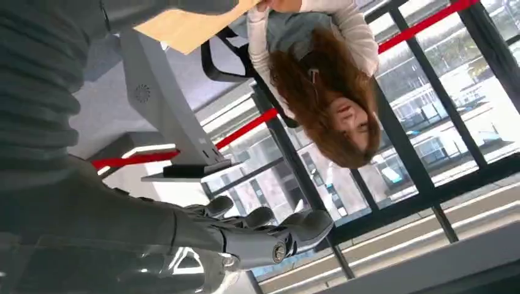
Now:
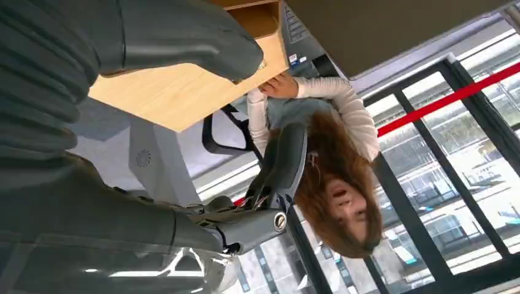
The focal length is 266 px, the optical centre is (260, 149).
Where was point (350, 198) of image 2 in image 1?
[353, 112]
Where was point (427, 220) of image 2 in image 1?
[414, 143]
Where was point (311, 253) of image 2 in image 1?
[306, 179]
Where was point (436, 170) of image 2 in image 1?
[425, 94]
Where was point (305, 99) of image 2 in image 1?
[307, 13]
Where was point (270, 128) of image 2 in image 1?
[270, 51]
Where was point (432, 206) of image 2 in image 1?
[419, 129]
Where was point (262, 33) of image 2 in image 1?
out of view
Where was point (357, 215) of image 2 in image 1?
[359, 128]
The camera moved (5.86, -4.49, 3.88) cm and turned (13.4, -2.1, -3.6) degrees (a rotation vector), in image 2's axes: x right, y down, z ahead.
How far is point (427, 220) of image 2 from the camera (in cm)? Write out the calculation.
Match in image 1: (414, 143)
Lens distortion: small
Without the rotation = (414, 143) rotated by (-13.4, 2.1, 3.6) degrees = (430, 217)
Disparity in x = 430 - 427 = 3 px, too small to triangulate
Depth by eye ≈ 283.2 cm
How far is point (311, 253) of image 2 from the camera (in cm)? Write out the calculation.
Match in image 1: (306, 179)
Lens distortion: small
Without the rotation = (306, 179) rotated by (-13.4, 2.1, 3.6) degrees = (315, 249)
Disparity in x = 315 - 311 = 4 px, too small to triangulate
Depth by eye ≈ 312.2 cm
